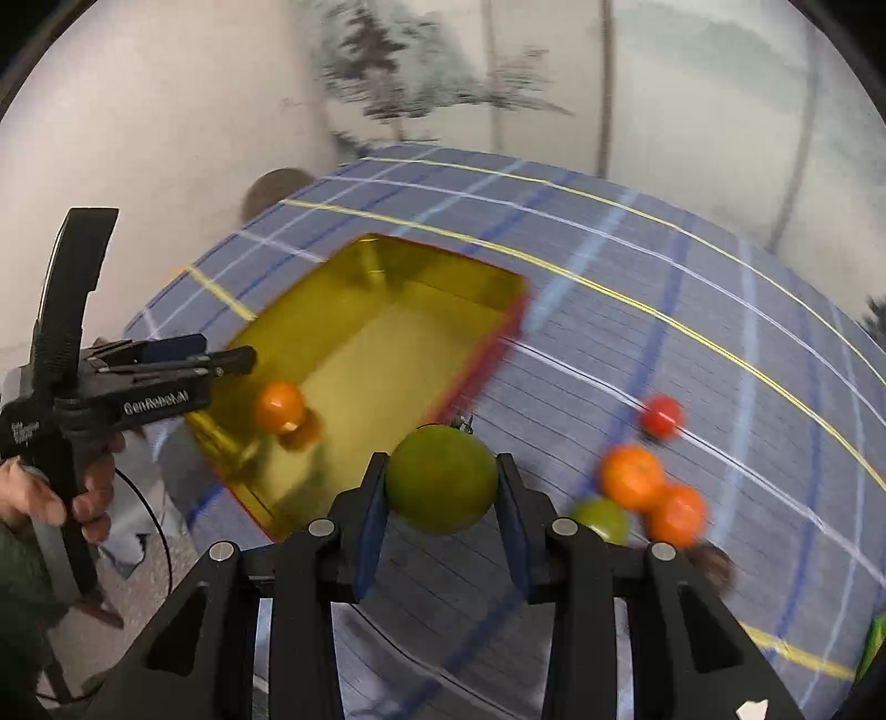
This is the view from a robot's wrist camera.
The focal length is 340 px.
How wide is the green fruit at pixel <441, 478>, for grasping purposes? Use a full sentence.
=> The physical width of the green fruit at pixel <441, 478> comes out to 35 millimetres.
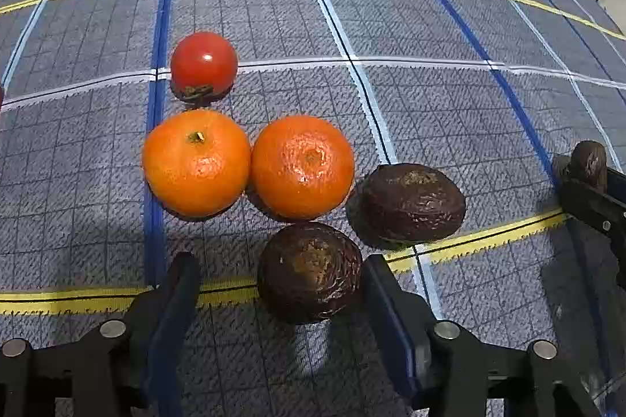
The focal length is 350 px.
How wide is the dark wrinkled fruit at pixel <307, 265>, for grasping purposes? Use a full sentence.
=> The physical width of the dark wrinkled fruit at pixel <307, 265> comes out to 33 millimetres.
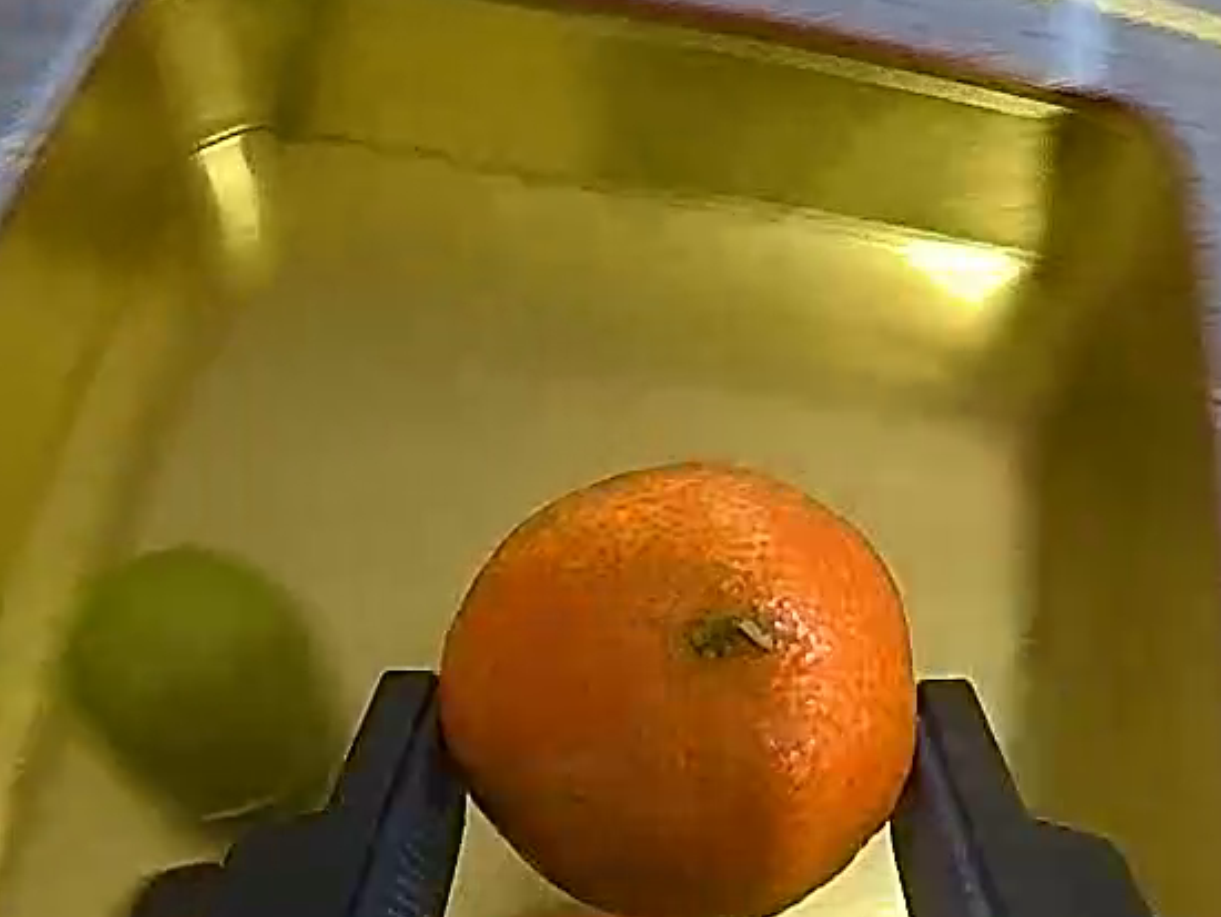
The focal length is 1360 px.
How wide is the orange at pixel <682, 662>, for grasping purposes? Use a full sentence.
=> The physical width of the orange at pixel <682, 662> comes out to 37 millimetres.
